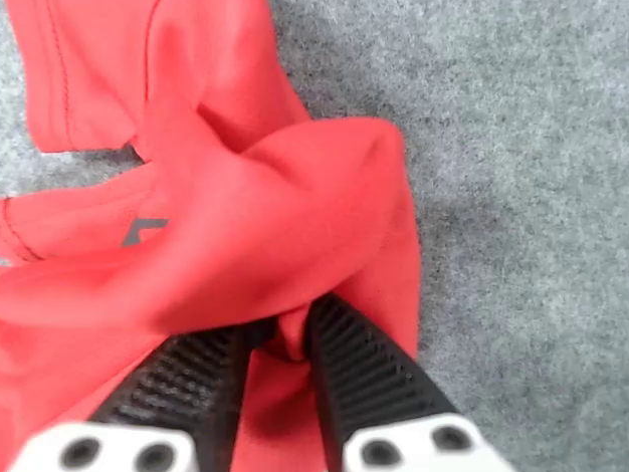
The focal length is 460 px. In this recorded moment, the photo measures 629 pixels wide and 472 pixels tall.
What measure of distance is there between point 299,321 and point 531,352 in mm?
80

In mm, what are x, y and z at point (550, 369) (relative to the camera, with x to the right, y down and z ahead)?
(76, 43, 150)

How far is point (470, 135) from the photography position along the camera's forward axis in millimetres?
152

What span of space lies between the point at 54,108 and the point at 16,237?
40 millimetres

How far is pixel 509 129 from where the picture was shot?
0.15 meters

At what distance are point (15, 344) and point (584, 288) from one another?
0.18 m

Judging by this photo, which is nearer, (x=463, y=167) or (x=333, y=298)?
(x=333, y=298)

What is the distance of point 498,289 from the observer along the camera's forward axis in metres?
0.15

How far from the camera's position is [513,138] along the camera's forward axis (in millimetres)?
151

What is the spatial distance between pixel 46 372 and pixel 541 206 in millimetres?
163

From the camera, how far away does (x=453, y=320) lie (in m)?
0.15

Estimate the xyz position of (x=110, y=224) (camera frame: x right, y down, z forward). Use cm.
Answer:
(-6.0, -0.3, 13.5)

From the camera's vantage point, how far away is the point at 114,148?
14.0cm

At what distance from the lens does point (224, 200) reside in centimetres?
10.3

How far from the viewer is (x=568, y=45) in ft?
0.49

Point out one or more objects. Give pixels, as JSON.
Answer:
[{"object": "red shirt", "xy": [246, 227]}]
